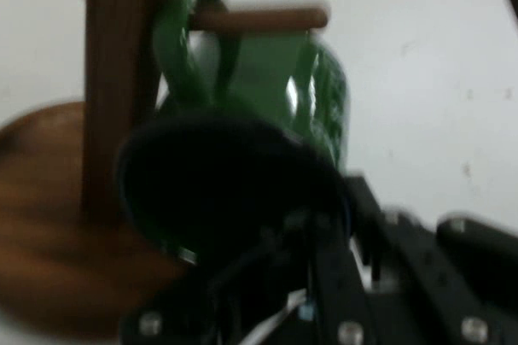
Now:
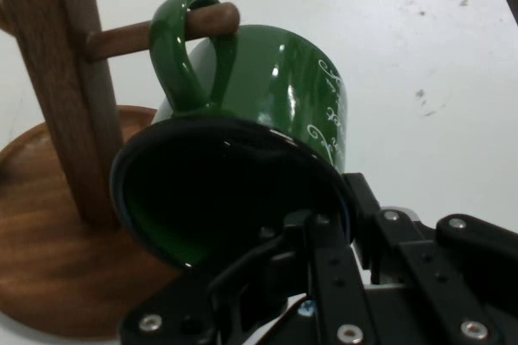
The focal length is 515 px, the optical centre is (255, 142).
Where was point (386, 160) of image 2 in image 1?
[430, 210]
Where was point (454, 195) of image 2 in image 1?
hidden
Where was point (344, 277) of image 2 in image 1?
on the gripper
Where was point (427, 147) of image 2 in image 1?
[471, 206]
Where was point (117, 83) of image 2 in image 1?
hidden
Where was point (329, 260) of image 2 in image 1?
on the gripper
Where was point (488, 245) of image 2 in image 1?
on the gripper
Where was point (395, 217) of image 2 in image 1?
on the gripper
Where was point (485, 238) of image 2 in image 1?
on the gripper
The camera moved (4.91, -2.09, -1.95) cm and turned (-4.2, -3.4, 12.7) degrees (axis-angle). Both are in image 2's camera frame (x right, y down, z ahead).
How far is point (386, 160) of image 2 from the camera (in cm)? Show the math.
In image 1: (430, 210)
Lens distortion: small
With the camera's turn undone = (430, 210) rotated by (4.2, 3.4, -12.7) degrees = (471, 129)
Disparity in x = 471 - 386 = 85 px
Pixels from centre = 471 - 255 = 216 px
Depth = (focal length * move right - pixels from centre * move ahead) / disparity = (515 * 4.91 - 216 * (-1.95)) / 85 = (2528.65 - (-421.2)) / 85 = 2949.85 / 85 = 34.7 cm
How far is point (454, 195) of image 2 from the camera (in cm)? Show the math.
In image 1: hidden, so can't triangulate
Depth ≈ 34.2 cm
